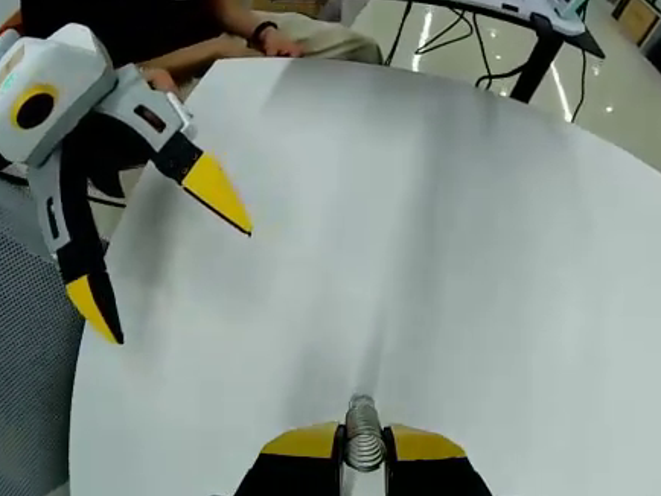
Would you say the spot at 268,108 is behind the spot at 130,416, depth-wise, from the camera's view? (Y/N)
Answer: Y
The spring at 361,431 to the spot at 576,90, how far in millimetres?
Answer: 2346 millimeters
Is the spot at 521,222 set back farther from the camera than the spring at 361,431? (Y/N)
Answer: Y
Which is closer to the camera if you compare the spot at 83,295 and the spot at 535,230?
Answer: the spot at 83,295
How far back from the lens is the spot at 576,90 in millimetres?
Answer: 1457 millimeters
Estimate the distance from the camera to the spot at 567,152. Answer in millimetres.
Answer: 286 millimeters
